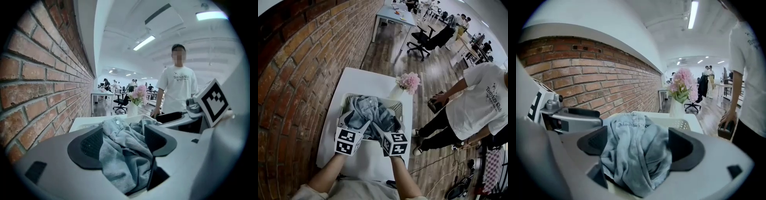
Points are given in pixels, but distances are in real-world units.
straight-line distance the spot at pixel x=672, y=65 to the spot at pixel x=690, y=112:
13.1ft
the spot at pixel x=659, y=98 distance from the spot at pixel x=636, y=79:
4.6ft
closest to lens, the spot at pixel x=670, y=72 or the spot at pixel x=636, y=79:
The spot at pixel x=636, y=79
estimated depth of the spot at pixel x=649, y=106:
3.8ft
camera-to-spot at pixel x=690, y=112 distance:
4.9ft
Distance (the spot at pixel x=649, y=106, the spot at pixel x=619, y=81):
2.6ft
greater camera distance (the spot at pixel x=619, y=81, the spot at pixel x=672, y=65):
The spot at pixel x=672, y=65
